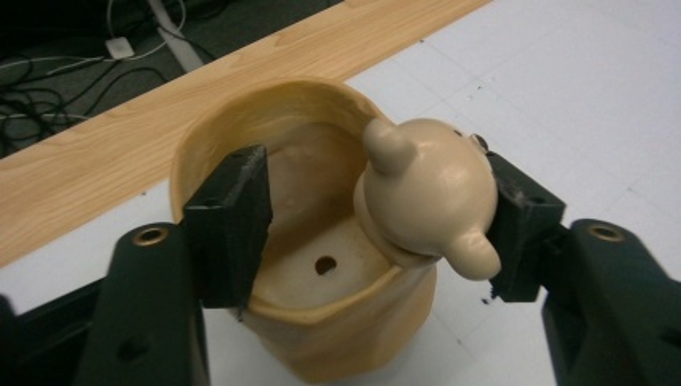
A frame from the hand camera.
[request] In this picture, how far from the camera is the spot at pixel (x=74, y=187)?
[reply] I'd estimate 21.1 cm.
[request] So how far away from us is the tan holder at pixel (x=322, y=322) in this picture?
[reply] Estimated at 6.9 cm.
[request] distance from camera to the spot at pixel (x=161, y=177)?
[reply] Roughly 21.2 cm.
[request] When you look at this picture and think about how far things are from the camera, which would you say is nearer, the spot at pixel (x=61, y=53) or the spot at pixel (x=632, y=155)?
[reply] The spot at pixel (x=632, y=155) sits closer.
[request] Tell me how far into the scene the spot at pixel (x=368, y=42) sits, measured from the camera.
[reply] The camera is 26.5 cm from the spot at pixel (x=368, y=42).
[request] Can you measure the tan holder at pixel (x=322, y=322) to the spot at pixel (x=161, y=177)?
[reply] It's about 18.1 cm.
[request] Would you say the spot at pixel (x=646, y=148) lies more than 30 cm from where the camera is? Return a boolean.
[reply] false
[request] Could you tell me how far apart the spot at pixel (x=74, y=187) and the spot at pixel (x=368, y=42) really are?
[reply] Around 22.1 cm, point to point.
